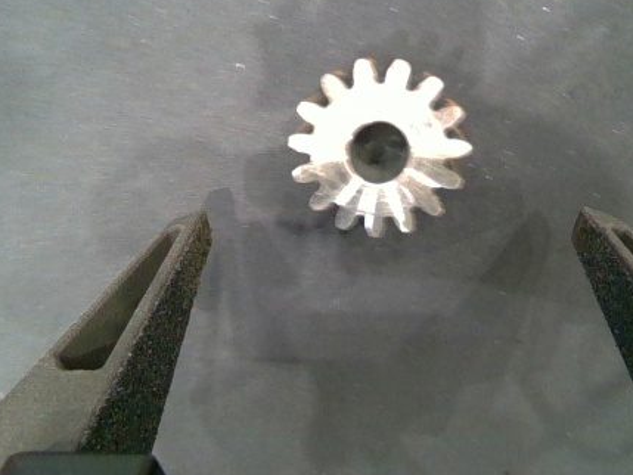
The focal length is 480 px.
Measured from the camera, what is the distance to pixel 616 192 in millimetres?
130

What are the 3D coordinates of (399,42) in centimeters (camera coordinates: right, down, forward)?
(2.2, -5.1, 12.6)

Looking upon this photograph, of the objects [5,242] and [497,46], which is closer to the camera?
[497,46]

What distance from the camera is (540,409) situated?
0.527 ft

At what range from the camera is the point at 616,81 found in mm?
121

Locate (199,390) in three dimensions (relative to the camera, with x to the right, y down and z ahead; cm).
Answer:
(-4.3, 5.7, 17.9)

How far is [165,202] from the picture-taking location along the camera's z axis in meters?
0.15

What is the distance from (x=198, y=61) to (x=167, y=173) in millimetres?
35

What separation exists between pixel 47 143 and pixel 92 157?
1.4 cm

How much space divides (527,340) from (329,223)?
0.07 metres

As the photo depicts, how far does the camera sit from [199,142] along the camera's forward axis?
5.67 inches

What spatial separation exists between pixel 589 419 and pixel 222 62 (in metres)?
0.17

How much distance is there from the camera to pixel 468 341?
0.15 m

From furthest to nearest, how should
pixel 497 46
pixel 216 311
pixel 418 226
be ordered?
1. pixel 216 311
2. pixel 418 226
3. pixel 497 46

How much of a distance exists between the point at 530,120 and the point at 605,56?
23 mm

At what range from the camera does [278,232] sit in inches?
5.95

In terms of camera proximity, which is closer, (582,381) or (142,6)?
(142,6)

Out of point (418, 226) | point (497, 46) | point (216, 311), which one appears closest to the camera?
point (497, 46)

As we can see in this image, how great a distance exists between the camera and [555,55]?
0.396ft

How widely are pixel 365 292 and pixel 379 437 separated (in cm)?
6.1

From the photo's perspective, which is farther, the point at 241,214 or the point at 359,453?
the point at 359,453

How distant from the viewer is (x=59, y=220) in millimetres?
161

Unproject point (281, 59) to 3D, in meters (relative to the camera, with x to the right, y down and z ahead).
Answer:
(-0.009, -0.048, 0.132)
